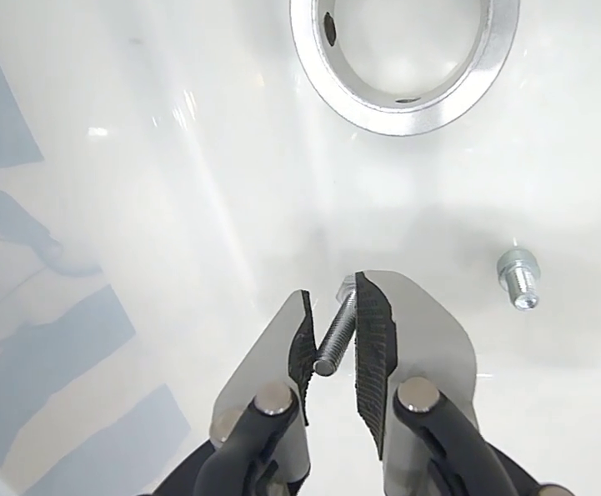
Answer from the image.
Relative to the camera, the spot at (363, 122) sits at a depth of 10.2 centimetres.
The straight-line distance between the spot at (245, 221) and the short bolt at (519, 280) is 9.1 centimetres.
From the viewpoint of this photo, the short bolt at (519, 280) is 10.8 centimetres away.
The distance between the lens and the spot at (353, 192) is 12.7 centimetres.
